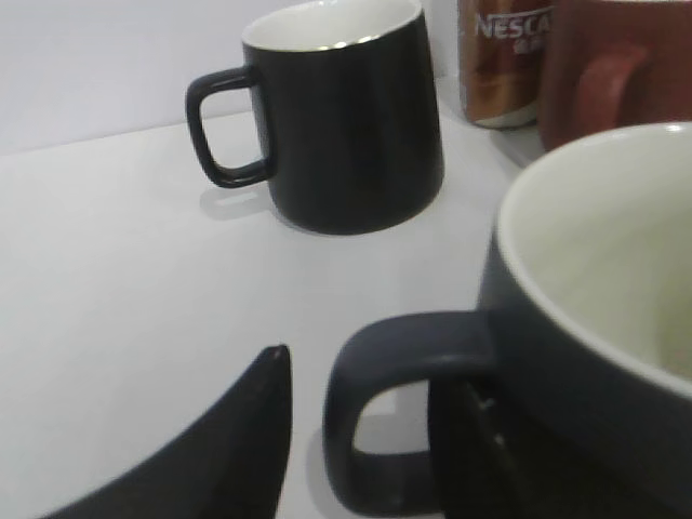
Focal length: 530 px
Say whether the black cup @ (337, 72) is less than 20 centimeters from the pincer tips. yes
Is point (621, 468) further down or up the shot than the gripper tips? down
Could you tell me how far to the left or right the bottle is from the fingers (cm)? right by 7.9 centimeters
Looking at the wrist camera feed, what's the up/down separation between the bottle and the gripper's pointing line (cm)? up by 7.4 centimeters
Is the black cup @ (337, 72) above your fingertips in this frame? yes
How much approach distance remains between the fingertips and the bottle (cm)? 20.1 centimeters
